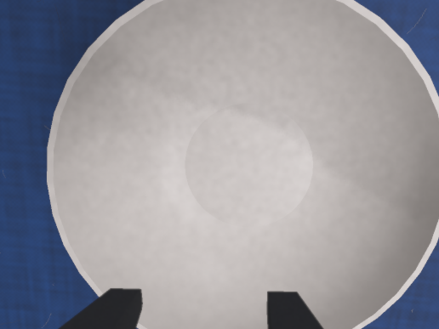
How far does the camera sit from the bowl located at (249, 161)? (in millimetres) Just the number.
230
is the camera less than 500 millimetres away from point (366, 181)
Yep
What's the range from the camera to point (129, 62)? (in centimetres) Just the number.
18.8
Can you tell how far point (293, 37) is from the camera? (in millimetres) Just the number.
189
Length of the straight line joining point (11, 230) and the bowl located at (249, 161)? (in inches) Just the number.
6.5
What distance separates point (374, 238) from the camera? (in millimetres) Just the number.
208
